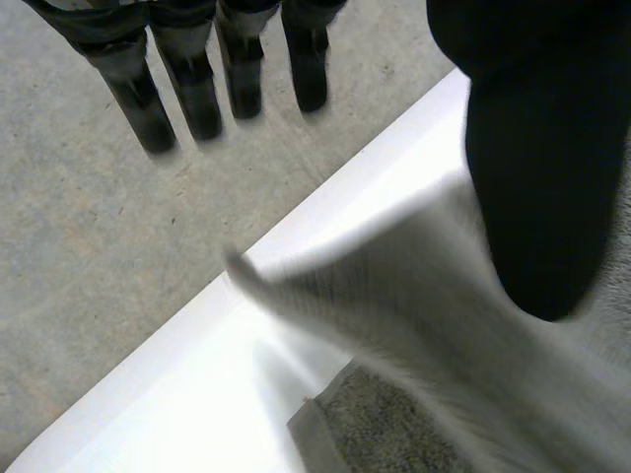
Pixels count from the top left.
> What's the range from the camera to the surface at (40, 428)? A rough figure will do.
0.49 m
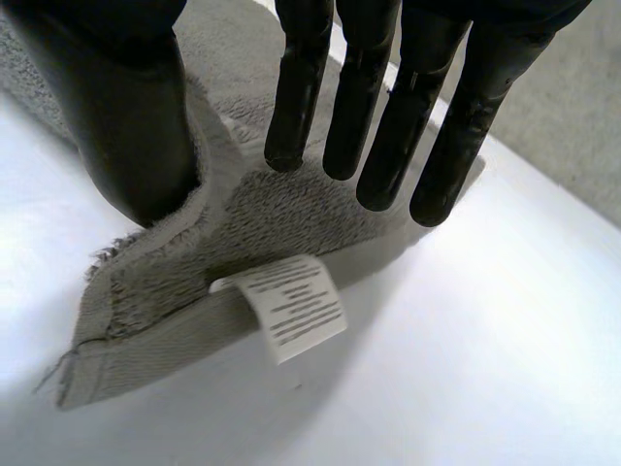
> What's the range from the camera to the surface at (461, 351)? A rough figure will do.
0.26 m
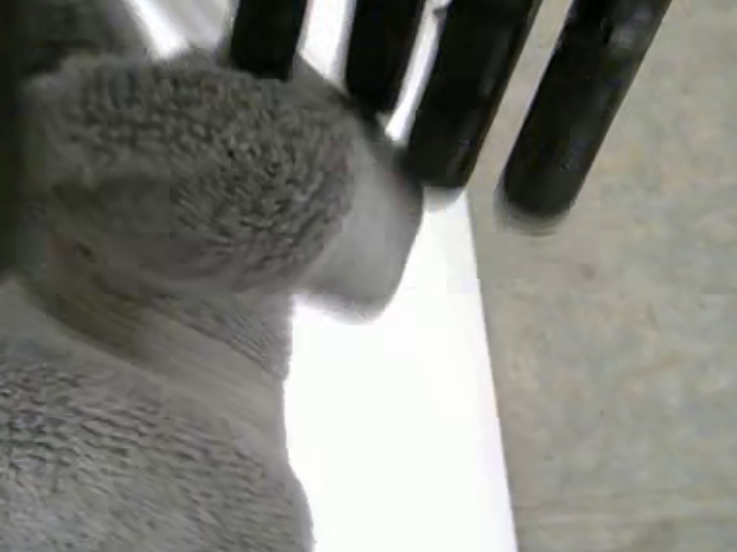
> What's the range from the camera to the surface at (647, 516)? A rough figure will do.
0.63 m
